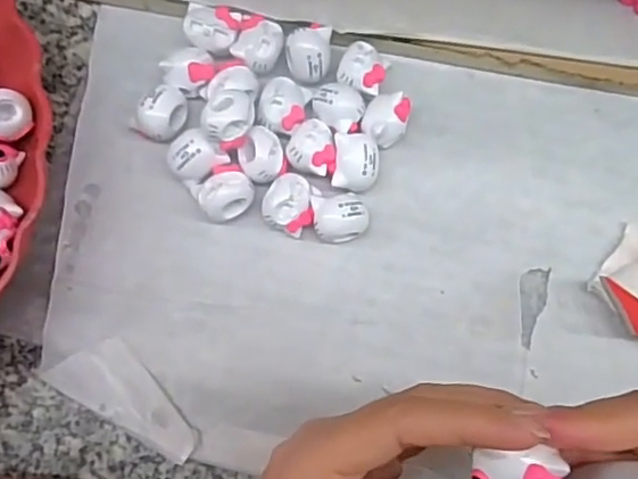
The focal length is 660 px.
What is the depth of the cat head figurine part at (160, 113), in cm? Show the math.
Edge pixels: (161, 84), (161, 142)
Actual size ≈ 2.7 cm
Apparent size = 142 - 84 = 58 px
Distance from the camera = focal length · actual size / apparent size = 660 · 2.7 / 58 = 30.7 cm
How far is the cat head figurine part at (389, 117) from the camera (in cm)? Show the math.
Edge pixels: (386, 94), (386, 149)
Actual size ≈ 2.7 cm
Apparent size = 149 - 94 = 55 px
Distance from the camera = focal length · actual size / apparent size = 660 · 2.7 / 55 = 32.4 cm
